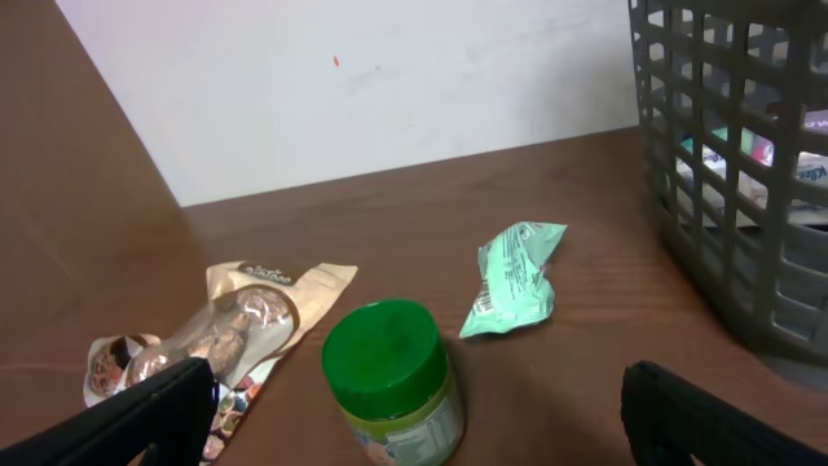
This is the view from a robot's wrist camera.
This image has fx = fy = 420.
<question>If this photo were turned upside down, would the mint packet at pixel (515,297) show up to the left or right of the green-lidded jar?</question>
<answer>Left</answer>
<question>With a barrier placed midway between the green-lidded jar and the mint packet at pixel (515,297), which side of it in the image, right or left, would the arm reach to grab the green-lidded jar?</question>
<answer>Left</answer>
